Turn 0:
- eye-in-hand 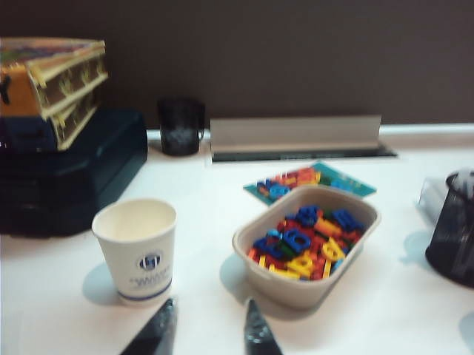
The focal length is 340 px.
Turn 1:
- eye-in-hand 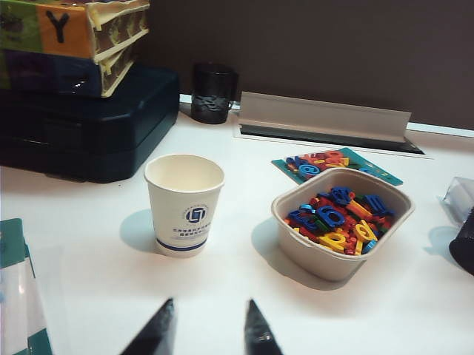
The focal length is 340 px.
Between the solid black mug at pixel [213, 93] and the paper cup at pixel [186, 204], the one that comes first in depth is the paper cup.
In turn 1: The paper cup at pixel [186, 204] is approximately 0.062 m in width.
